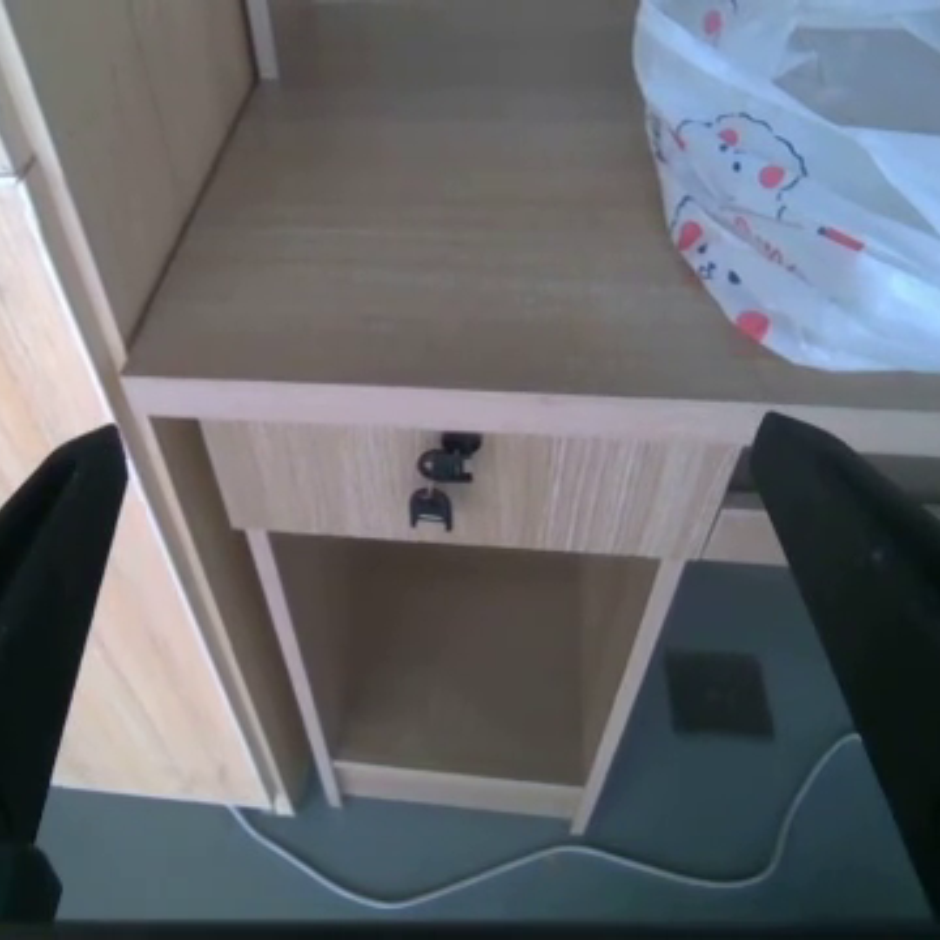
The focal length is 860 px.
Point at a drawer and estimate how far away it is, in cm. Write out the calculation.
Position in the image: (567, 494)
Edges: (218, 476), (718, 502)
Apparent span = √((718 − 218)² + (502 − 476)²) = 501 px
True span ≈ 28.8 cm
Distance = focal length × true span ÷ apparent span = 860 × 28.8 ÷ 501 = 49.4 cm
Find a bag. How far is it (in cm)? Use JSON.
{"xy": [920, 152], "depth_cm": 34.3}
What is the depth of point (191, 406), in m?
0.448
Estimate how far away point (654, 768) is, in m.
0.996
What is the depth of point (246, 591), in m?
0.677
